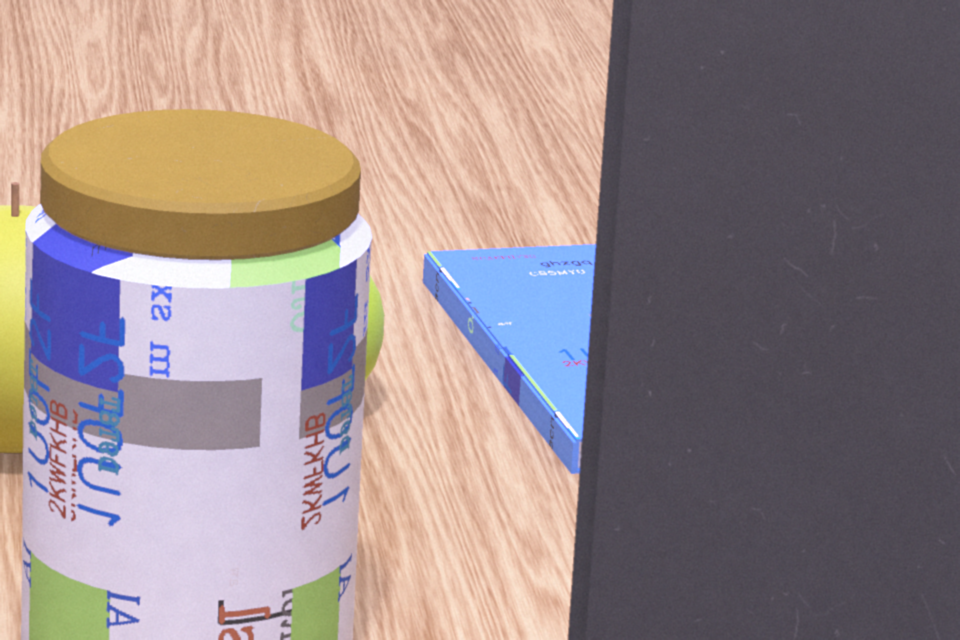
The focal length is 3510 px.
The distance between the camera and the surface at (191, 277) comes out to 85.7 centimetres.
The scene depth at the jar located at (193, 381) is 86.5 centimetres.
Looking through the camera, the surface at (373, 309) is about 108.9 centimetres away.
